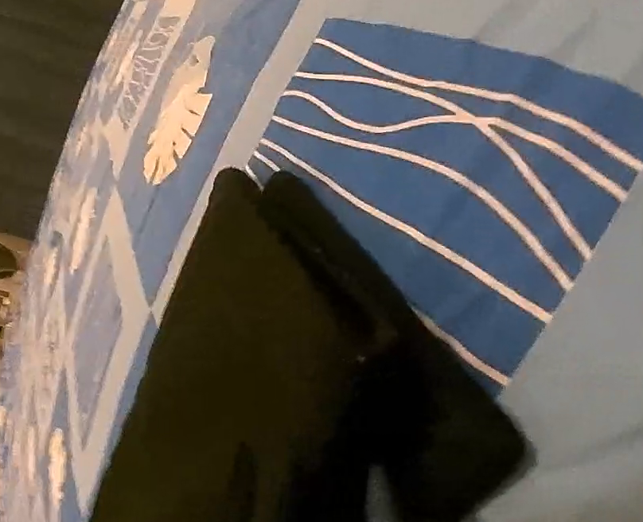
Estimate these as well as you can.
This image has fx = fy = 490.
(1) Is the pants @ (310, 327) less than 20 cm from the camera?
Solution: yes
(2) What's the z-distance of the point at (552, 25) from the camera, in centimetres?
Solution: About 11.6 cm from the camera.
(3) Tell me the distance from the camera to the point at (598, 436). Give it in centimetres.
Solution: Estimated at 8.3 cm.
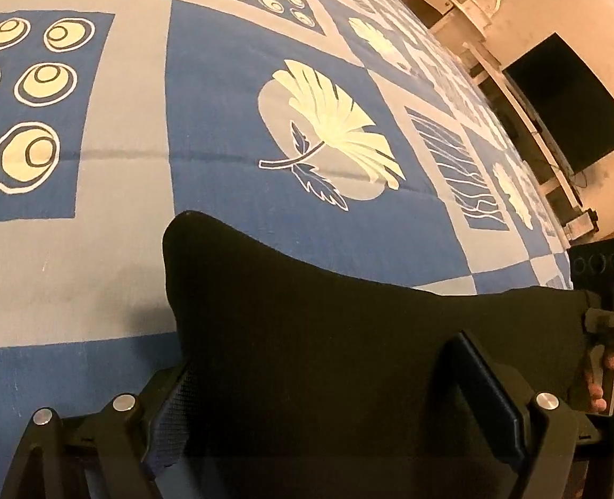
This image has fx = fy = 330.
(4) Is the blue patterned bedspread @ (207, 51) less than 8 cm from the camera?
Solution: no
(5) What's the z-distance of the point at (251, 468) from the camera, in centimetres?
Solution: About 8.0 cm from the camera.
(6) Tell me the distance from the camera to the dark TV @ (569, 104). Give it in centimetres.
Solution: Estimated at 127.3 cm.
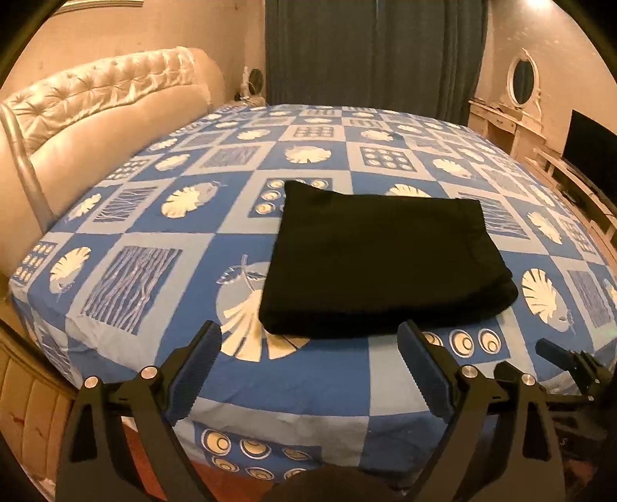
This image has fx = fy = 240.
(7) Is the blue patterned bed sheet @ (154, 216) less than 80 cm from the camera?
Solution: yes
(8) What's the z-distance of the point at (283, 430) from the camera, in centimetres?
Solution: About 17.6 cm from the camera.
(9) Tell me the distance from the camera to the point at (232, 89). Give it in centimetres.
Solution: Estimated at 149.9 cm.
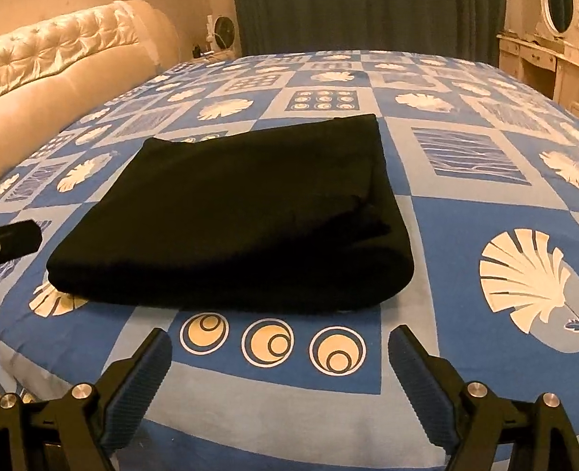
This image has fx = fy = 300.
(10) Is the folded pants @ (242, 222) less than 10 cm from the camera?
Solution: no
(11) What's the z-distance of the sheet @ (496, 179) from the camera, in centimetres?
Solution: About 30.1 cm from the camera.
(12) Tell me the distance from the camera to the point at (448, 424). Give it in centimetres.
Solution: Estimated at 5.9 cm.
